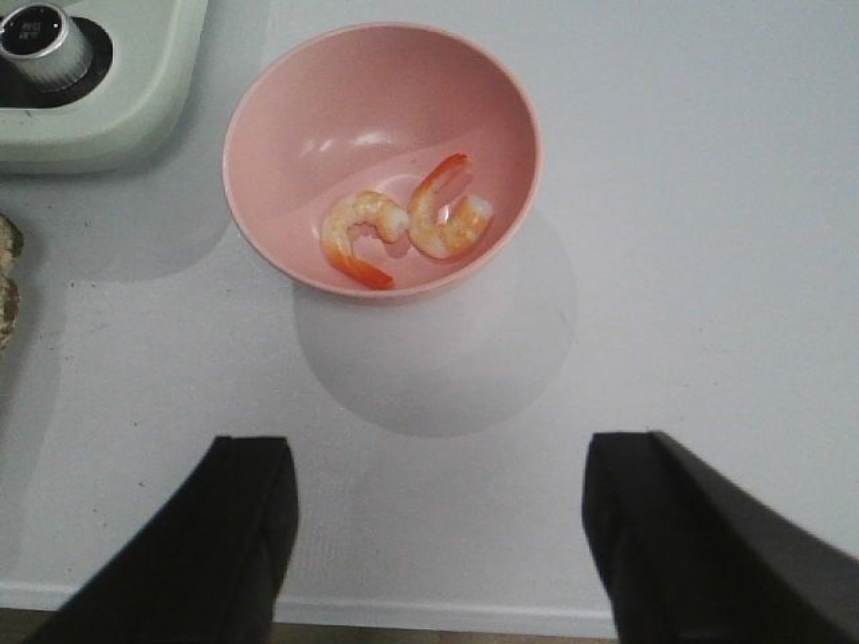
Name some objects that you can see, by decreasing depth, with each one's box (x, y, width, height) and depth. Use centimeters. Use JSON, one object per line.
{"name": "pink bowl", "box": [223, 23, 318, 278], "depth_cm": 32.3}
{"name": "cooked shrimp", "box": [321, 191, 88, 99], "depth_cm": 31.4}
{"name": "cooked shrimp", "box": [408, 153, 85, 106], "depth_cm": 30.8}
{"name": "pale green appliance", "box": [0, 0, 207, 173], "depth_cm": 29.2}

